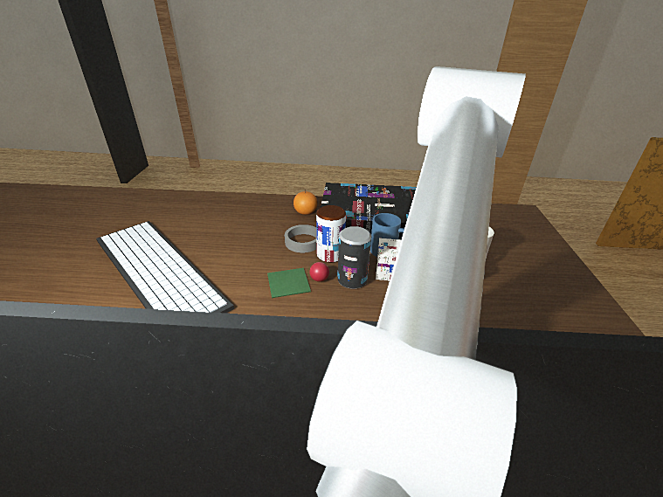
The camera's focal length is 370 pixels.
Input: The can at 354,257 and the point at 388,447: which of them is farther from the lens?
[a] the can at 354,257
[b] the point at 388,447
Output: a
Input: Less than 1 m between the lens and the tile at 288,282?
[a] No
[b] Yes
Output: b
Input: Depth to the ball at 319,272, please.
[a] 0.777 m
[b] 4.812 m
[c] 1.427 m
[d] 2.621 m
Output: a
